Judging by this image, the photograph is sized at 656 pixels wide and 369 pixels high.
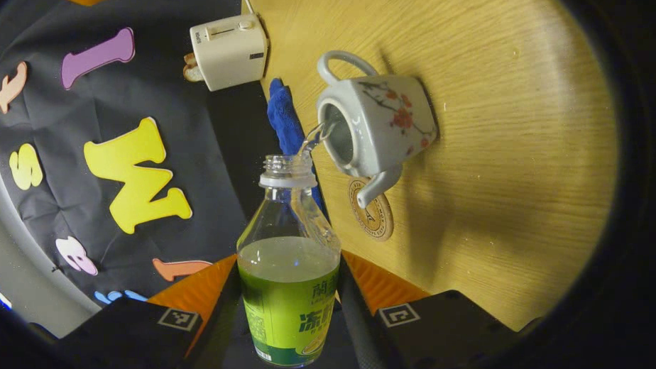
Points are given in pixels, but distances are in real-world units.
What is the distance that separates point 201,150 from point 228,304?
50.8cm

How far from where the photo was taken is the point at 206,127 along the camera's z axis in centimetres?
48.1

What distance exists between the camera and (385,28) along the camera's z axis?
11.7cm

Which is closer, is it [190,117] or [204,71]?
[204,71]

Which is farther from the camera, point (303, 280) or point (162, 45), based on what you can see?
point (162, 45)

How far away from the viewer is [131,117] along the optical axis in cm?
39.1

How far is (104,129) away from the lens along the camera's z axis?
0.361m

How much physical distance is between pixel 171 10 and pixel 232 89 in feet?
1.064

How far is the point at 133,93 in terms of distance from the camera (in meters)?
0.374

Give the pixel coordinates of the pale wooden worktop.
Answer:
(483,116)

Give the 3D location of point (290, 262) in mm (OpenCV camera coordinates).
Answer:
(-16, 43, 102)

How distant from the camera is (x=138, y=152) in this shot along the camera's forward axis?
42.0cm

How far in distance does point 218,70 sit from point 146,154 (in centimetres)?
31.6

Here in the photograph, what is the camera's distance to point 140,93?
0.383 metres

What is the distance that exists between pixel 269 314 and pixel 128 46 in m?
0.718

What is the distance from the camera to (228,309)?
8.8cm

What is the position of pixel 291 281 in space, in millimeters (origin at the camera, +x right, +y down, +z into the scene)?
(-15, 53, 98)
